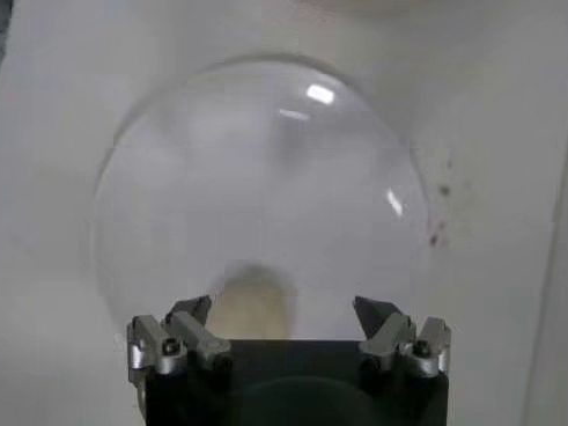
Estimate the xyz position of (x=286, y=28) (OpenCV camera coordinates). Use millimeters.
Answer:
(2, -183, 376)

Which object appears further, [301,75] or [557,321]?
[557,321]

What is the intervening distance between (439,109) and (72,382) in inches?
17.84

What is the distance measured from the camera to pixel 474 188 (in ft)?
1.40

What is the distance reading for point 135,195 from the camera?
0.33 meters

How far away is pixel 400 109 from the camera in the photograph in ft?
1.33

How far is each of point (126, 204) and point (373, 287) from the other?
0.25 m

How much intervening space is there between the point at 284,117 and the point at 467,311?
0.29 metres

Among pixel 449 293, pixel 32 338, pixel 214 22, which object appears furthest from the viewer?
pixel 449 293

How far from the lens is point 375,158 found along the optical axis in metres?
0.38

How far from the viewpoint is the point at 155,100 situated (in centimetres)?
34.7

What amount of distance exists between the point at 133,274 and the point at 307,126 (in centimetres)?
21.2

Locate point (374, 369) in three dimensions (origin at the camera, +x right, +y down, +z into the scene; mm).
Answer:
(35, 61, 149)

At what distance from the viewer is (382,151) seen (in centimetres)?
37.9

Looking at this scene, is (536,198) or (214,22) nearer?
(214,22)

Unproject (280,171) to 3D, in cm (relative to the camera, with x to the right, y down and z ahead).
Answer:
(-0.4, -4.0, 36.7)

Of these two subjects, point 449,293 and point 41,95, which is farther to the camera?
point 449,293

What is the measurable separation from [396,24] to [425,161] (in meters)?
0.15

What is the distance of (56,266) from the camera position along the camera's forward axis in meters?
0.33

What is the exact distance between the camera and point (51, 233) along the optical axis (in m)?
0.33

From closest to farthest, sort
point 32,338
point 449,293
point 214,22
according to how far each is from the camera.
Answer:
point 32,338 → point 214,22 → point 449,293

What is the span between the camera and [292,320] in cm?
37.4

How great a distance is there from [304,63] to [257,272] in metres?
0.21
